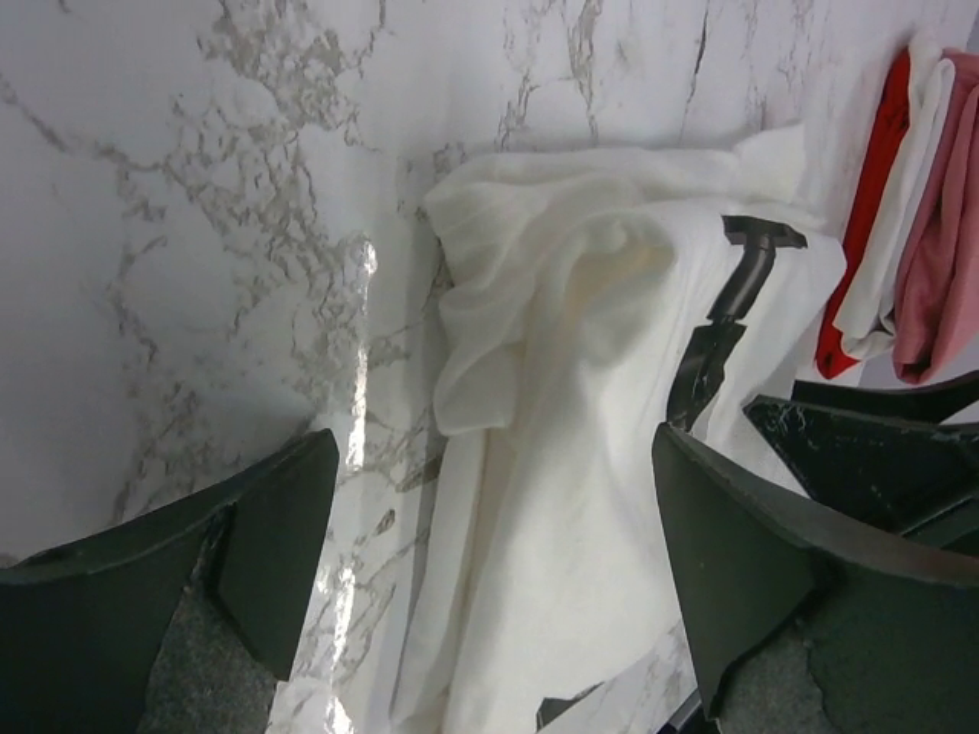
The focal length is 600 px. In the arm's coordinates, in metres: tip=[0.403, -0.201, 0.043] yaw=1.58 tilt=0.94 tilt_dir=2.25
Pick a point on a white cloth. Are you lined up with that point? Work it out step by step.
White cloth: at (589, 259)
Going straight down, the gripper lands at: (407, 408)
Error right in the image ≈ 0.044 m
Error up in the image ≈ 0.040 m
Image right, in the arm's axes = (cos(yaw), sin(yaw)) = (cos(1.58), sin(1.58)) = (-0.009, 1.000)
Image up, in the arm's axes = (-sin(yaw), cos(yaw)) = (-1.000, -0.009)
Move = error right · image right + error up · image up = 0.044 · (-0.009, 1.000) + 0.040 · (-1.000, -0.009) = (-0.040, 0.044) m
Goal = tip + move = (0.403, -0.201) + (-0.040, 0.044) = (0.363, -0.157) m
Distance to move = √((-0.040)² + 0.044²) = 0.059 m
Lined up (within 0.02 m)? 0.059 ≥ 0.02, so no
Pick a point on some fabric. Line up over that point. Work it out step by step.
Fabric: at (892, 118)
Going straight down, the gripper lands at: (407, 408)
Error right in the image ≈ 0.415 m
Error up in the image ≈ 0.088 m
Image right, in the arm's axes = (cos(yaw), sin(yaw)) = (cos(1.58), sin(1.58)) = (-0.009, 1.000)
Image up, in the arm's axes = (-sin(yaw), cos(yaw)) = (-1.000, -0.009)
Move = error right · image right + error up · image up = 0.415 · (-0.009, 1.000) + 0.088 · (-1.000, -0.009) = (-0.092, 0.414) m
Goal = tip + move = (0.403, -0.201) + (-0.092, 0.414) = (0.311, 0.213) m
Distance to move = √((-0.092)² + 0.414²) = 0.424 m
Lined up to begin with (within 0.02 m)? 0.424 ≥ 0.02, so no
